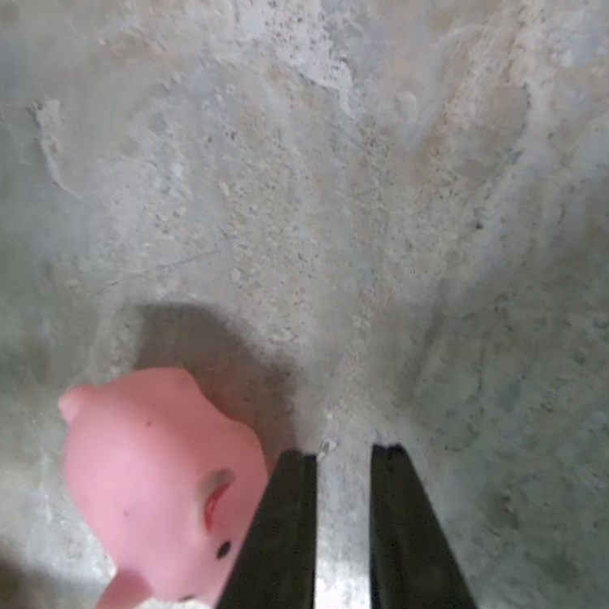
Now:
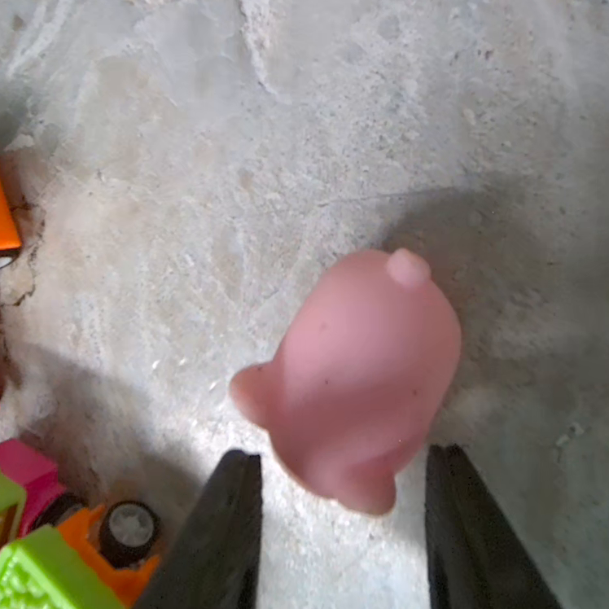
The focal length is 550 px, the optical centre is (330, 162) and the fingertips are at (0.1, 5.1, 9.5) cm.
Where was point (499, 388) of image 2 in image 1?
[268, 420]
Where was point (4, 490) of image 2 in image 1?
out of view
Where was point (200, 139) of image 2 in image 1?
[7, 240]
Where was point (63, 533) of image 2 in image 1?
out of view
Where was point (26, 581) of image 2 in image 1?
out of view
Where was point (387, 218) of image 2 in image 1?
[167, 286]
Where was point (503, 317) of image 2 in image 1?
[265, 356]
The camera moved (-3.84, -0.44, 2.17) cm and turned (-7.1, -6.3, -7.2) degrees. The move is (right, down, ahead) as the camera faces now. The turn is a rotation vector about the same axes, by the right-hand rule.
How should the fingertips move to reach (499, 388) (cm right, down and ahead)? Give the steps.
Same point in image 1: (268, 420)
Lens distortion: small
Corrected for the turn = (268, 420) rotated by (7.1, 6.3, 7.2) degrees = (304, 334)
Parallax in x = 304 − 499 = -195 px
Pixels from centre = 304 − 330 = -26 px
Depth = (focal length × move right − pixels from centre × move ahead) ÷ parallax = (550 × (-3.84) − (-26) × 2.17) ÷ (-195) = (-2112 − (-56.42)) ÷ (-195) = -2055.58 ÷ (-195) = 10.5 cm
Right of the camera ≈ 3.2 cm
Down from the camera ≈ 4.0 cm
Offset = (right, down, depth) − fingertips = (3.2, 4.0, 10.5) − (0.1, 5.1, 9.5) = (3.1, -1.1, 1.0) cm
Would the fingertips close on that exact spot? maybe
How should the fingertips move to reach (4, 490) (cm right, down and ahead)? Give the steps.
Same point in image 1: out of view, so can't triangulate
Depth by eye ≈ 12.1 cm
Right of the camera ≈ -7.2 cm
Down from the camera ≈ 6.8 cm
Offset = (right, down, depth) − fingertips = (-7.2, 6.8, 12.1) − (0.1, 5.1, 9.5) = (-7.3, 1.7, 2.6) cm
Would the fingertips close on that exact spot? no
